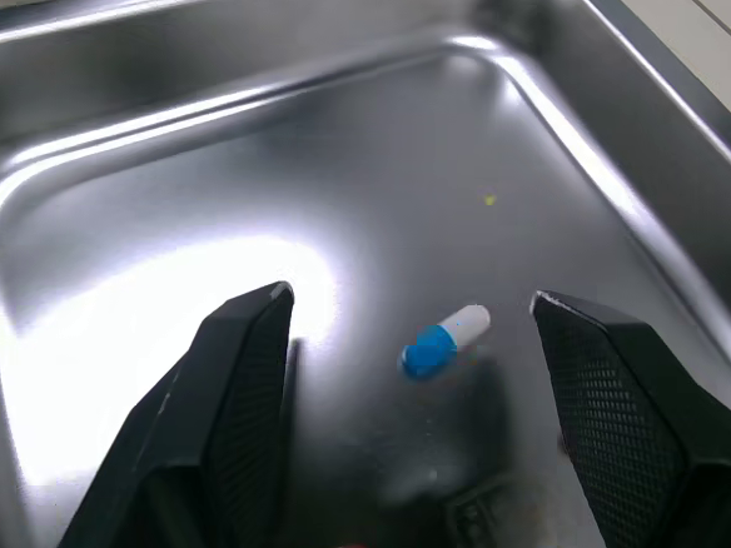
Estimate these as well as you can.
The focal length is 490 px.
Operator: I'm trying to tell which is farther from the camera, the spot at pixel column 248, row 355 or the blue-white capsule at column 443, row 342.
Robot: The blue-white capsule at column 443, row 342 is the farther one.
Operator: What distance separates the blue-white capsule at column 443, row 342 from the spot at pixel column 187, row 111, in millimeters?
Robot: Close to 94mm.
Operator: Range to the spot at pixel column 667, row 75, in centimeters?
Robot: Its depth is about 13.0cm.
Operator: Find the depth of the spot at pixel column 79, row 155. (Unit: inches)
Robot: Depth: 5.1in.
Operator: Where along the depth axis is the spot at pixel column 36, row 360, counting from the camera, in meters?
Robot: 0.106m, roughly.
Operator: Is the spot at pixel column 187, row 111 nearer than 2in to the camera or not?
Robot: no
